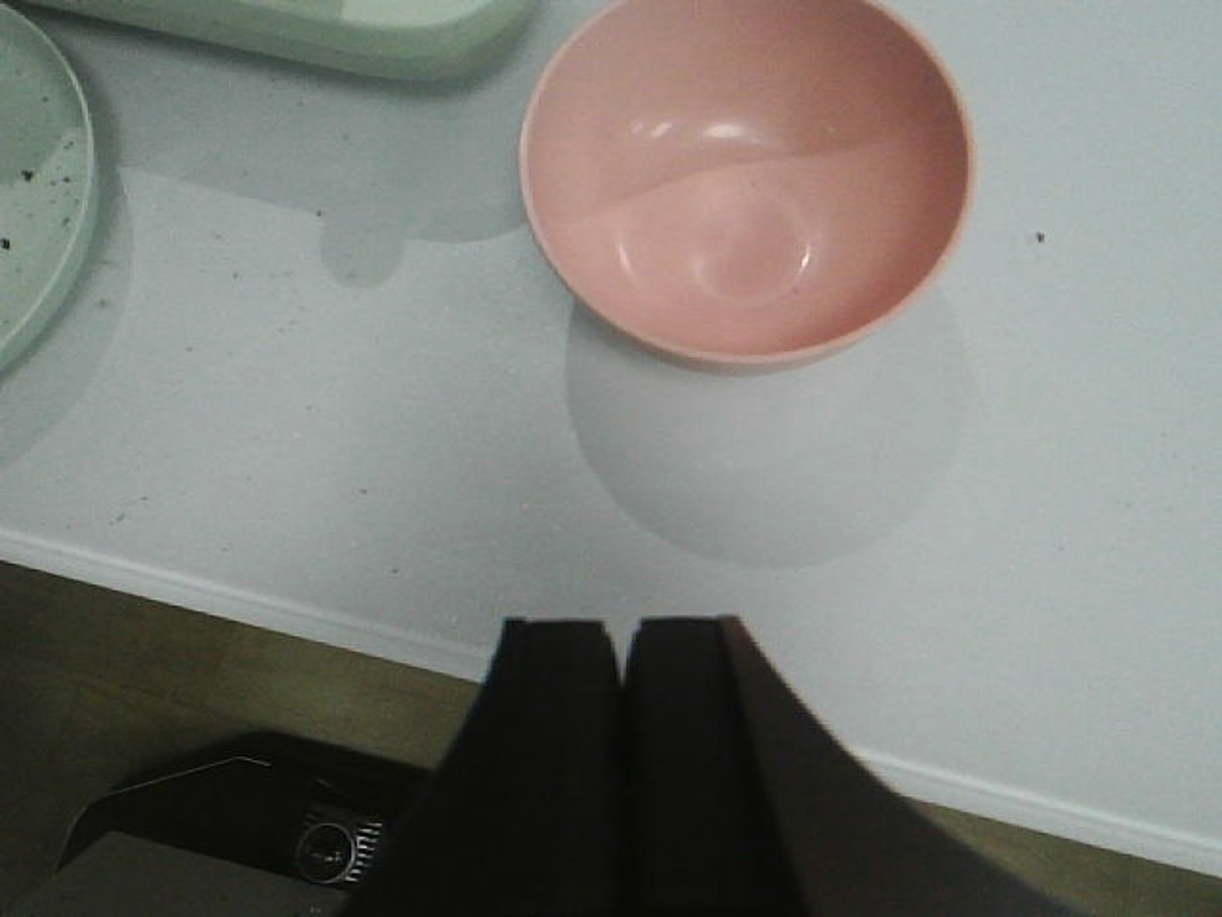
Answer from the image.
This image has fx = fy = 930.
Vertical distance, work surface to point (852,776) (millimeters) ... 214
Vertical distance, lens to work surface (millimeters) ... 298
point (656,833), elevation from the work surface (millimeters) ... 215
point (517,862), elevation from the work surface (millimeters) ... 222
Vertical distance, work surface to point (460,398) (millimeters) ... 0
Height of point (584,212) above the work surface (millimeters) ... 21
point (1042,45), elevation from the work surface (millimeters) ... 0
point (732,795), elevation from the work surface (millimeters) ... 212
